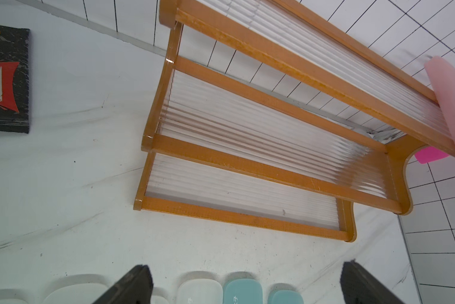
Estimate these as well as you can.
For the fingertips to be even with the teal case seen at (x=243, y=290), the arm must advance 16 centimetres.
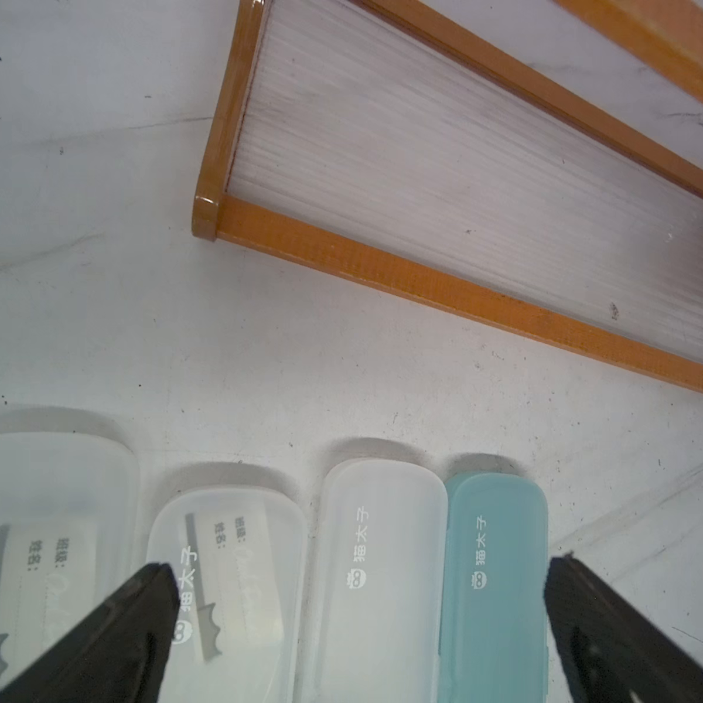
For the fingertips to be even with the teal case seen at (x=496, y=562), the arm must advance 10 centimetres.
